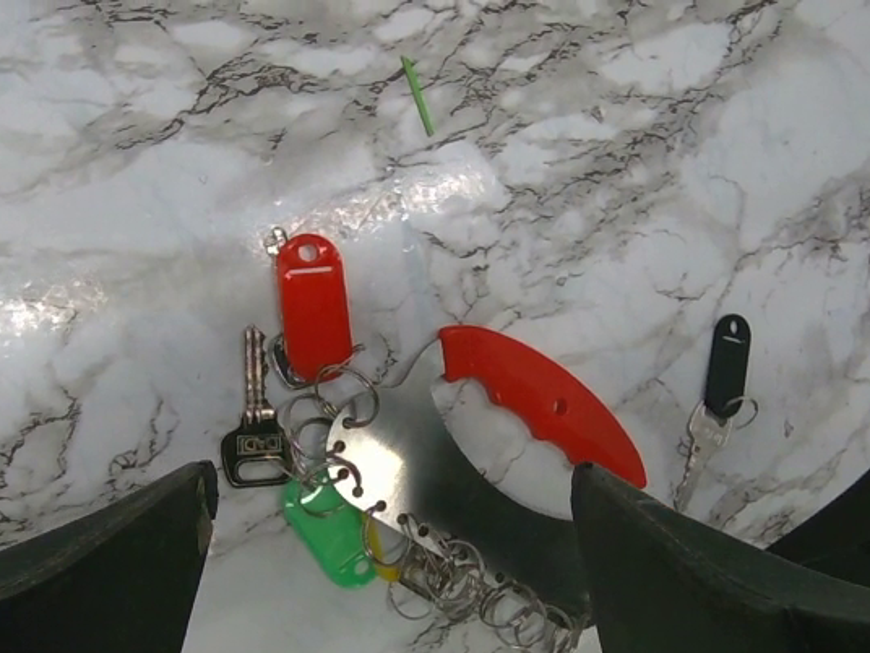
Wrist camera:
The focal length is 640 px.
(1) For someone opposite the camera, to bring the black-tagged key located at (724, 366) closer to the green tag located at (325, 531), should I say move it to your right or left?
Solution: right
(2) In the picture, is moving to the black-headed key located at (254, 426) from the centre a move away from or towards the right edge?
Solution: away from
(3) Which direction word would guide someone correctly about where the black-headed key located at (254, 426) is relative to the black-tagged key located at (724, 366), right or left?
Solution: left
